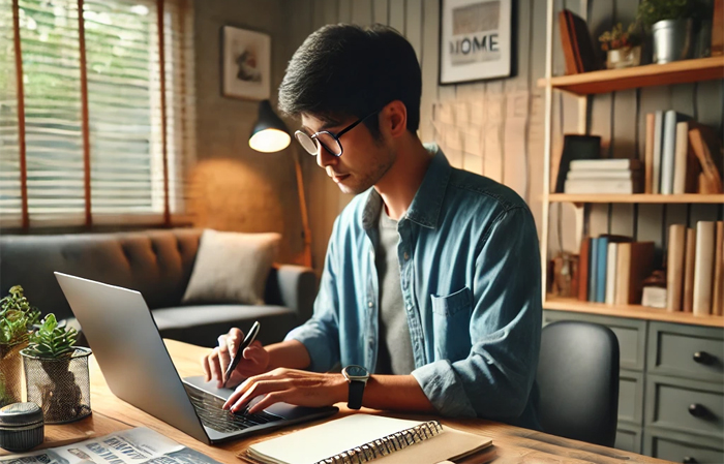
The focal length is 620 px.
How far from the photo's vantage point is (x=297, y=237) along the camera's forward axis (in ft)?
15.0

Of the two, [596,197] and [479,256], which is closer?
[479,256]

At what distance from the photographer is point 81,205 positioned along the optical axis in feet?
11.4

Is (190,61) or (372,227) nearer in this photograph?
(372,227)

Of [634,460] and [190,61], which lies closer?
[634,460]

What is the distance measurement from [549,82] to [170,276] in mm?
2251

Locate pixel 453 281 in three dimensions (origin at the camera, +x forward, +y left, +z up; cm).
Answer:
(124, -18, -10)

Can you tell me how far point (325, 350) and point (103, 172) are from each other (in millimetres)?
2618

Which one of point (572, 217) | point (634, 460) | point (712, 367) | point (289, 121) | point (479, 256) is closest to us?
point (634, 460)

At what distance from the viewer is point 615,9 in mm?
2824

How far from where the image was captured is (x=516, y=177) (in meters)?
3.27

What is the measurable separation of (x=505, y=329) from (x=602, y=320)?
5.04 ft

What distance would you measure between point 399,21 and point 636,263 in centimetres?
213

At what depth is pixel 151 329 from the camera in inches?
31.3

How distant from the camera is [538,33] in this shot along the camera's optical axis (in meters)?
3.15

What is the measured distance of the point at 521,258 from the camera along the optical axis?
1.14m

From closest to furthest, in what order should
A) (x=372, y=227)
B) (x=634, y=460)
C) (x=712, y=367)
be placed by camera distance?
(x=634, y=460) < (x=372, y=227) < (x=712, y=367)

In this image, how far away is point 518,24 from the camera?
10.5 feet

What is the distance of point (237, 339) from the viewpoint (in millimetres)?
1137

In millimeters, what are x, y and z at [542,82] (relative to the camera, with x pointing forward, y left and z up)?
(2668, -783, 650)

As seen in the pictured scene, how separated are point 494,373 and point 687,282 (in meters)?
1.63

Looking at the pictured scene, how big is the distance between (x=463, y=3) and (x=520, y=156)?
3.08 ft

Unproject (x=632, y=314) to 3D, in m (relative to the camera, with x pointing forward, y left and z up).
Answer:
(2.33, -1.02, -0.31)
